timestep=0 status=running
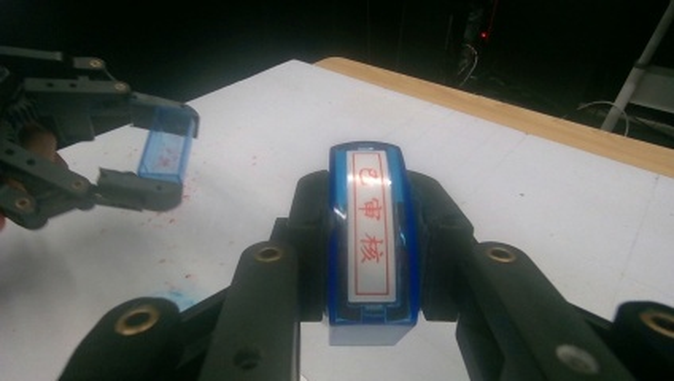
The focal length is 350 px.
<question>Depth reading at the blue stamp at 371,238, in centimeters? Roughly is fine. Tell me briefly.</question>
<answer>About 9 cm from the camera.</answer>
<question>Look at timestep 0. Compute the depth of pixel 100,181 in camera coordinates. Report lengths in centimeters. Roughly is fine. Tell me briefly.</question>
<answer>17 cm from the camera.</answer>
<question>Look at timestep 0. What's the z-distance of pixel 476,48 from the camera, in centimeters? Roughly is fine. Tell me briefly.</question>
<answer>Pixel 476,48 sits about 173 cm away.</answer>
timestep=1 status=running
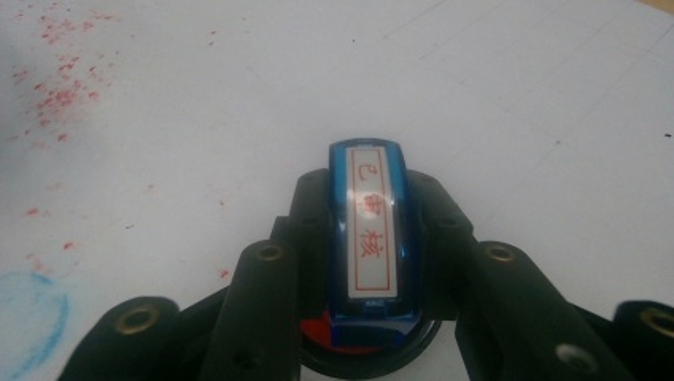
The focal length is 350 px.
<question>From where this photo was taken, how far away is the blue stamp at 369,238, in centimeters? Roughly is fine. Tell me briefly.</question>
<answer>The camera is 9 cm from the blue stamp at 369,238.</answer>
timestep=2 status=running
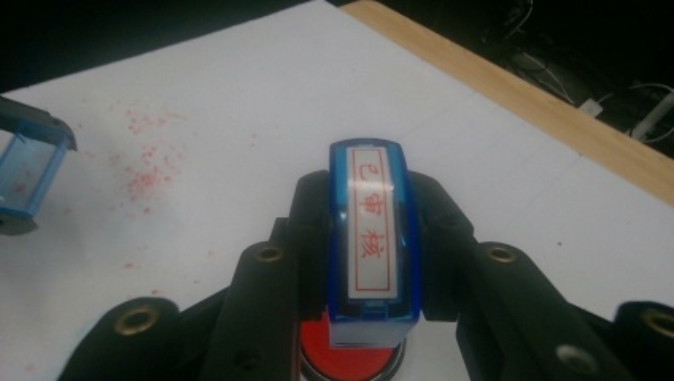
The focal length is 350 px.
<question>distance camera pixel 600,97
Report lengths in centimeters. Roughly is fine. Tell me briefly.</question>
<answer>Pixel 600,97 sits about 142 cm away.</answer>
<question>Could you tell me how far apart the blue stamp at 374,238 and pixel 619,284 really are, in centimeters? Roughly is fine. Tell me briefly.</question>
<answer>Close to 25 cm.</answer>
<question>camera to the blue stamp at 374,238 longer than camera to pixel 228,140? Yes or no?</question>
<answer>No</answer>
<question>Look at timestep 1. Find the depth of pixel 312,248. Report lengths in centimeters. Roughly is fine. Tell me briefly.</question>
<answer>Somewhere near 8 cm.</answer>
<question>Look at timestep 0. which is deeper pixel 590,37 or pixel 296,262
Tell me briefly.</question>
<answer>Pixel 590,37 is deeper.</answer>
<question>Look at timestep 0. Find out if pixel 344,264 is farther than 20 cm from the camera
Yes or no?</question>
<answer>No</answer>
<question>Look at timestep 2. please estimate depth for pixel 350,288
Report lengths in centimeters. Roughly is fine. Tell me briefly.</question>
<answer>About 8 cm.</answer>
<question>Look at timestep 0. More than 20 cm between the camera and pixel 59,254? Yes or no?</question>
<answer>Yes</answer>
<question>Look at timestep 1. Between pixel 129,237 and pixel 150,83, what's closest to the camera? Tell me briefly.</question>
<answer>Pixel 129,237 is in front.</answer>
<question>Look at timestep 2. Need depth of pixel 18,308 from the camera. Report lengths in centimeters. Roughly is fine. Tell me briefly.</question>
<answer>It's about 21 cm away.</answer>
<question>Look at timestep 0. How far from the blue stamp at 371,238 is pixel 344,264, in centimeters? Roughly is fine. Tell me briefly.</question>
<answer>Looks like 1 cm.</answer>
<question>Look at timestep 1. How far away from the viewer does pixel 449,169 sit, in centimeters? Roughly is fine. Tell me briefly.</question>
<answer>Approximately 16 cm.</answer>
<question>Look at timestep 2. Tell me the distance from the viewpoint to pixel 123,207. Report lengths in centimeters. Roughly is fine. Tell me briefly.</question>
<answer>The depth is 26 cm.</answer>
